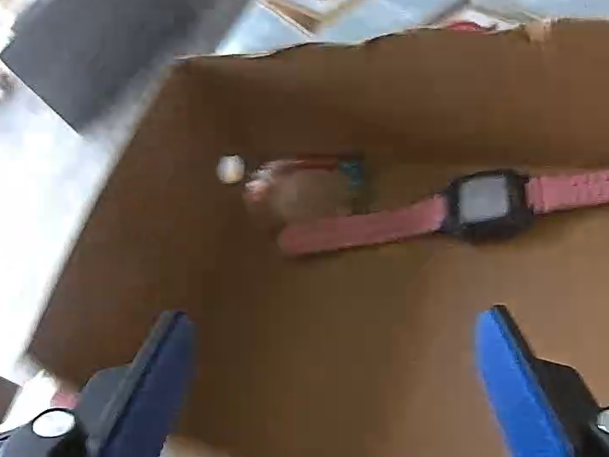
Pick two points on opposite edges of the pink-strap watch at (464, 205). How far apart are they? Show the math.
Physical size ≈ 3.6 cm
Endpoints: (461, 177), (469, 241)
Size in pixels = √((469 − 461)² + (241 − 177)²) = 64 px
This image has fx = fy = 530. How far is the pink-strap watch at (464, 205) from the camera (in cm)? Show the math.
Depth = focal length × physical size / size in pixels = 530 × 3.6 / 64 = 29.8 cm
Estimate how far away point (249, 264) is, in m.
0.334
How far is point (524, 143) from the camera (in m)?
0.284
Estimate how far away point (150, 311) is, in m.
0.288
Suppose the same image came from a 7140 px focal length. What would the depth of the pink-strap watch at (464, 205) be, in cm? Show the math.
Depth = focal length × physical size / size in pixels = 7140 × 3.6 / 64 = 401.6 cm
